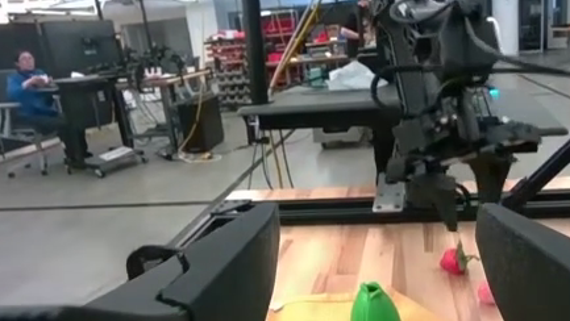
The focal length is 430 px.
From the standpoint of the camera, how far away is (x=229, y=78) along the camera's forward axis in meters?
4.707

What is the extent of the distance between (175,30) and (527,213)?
516.2 cm

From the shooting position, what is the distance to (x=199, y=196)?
12.038ft

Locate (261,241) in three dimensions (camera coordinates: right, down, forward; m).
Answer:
(-0.004, 0.017, 0.090)

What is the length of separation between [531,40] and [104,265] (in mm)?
4754

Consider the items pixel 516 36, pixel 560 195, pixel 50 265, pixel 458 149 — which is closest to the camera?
pixel 458 149

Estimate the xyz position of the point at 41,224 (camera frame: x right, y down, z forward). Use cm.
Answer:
(-187.0, 49.1, 358.3)

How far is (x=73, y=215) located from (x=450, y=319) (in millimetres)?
3743

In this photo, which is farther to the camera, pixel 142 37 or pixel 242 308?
pixel 142 37

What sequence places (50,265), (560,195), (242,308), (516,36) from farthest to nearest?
(516,36)
(50,265)
(560,195)
(242,308)

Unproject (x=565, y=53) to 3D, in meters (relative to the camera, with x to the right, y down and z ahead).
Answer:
(3.224, -1.236, 4.470)

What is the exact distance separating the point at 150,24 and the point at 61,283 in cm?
352.7

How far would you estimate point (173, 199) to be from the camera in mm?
3695

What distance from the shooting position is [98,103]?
4.695 m

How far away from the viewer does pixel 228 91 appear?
478.5cm

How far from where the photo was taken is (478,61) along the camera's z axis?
15.29 inches

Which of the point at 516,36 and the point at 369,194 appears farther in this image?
the point at 516,36

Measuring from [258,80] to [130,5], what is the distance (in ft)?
15.846

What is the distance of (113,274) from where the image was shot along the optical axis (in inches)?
102.75

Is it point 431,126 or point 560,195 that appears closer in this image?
point 431,126

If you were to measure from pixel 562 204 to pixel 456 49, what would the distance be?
38.9 cm

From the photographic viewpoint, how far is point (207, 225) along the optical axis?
0.787 meters

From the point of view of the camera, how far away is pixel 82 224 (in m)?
3.458
